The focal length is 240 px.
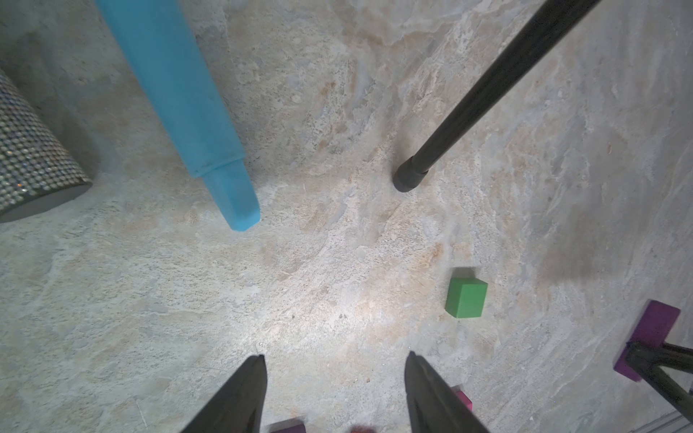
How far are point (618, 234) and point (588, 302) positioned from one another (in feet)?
0.263

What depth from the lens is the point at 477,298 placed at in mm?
212

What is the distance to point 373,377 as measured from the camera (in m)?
0.214

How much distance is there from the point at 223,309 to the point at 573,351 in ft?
1.310

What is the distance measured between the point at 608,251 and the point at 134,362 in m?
0.461

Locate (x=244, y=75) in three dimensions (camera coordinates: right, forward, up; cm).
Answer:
(-5.5, 14.4, 8.4)

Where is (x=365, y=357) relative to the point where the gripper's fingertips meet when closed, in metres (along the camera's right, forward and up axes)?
(0.024, 0.112, -0.054)

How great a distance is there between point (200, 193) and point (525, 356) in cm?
35.5

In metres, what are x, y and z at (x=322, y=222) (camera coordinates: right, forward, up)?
(-0.010, 0.175, 0.003)

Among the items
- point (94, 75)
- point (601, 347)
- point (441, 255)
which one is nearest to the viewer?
point (94, 75)

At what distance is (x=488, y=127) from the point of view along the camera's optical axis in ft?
0.655

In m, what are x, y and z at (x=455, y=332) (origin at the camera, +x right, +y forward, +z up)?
(0.114, 0.233, -0.095)

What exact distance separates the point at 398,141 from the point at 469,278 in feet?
0.440

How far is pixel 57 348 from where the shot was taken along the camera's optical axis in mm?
142

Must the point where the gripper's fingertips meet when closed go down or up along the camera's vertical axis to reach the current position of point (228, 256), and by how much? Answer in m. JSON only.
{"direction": "up", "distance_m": 0.032}

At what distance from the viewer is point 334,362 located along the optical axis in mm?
199

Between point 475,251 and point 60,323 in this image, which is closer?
point 60,323

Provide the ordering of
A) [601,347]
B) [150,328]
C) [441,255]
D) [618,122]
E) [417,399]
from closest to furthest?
[417,399] < [150,328] < [441,255] < [618,122] < [601,347]

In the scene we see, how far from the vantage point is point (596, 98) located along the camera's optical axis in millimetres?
227

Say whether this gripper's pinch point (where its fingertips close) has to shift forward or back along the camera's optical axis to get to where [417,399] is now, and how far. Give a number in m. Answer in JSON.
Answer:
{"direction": "back", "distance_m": 0.018}

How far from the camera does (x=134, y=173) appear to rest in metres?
0.137

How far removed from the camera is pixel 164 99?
0.114 m

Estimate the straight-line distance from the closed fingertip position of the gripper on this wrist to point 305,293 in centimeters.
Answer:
8.9

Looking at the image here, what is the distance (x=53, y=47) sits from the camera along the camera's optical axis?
4.69 inches

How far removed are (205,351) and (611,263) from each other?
0.431m

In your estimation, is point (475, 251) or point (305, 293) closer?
point (305, 293)
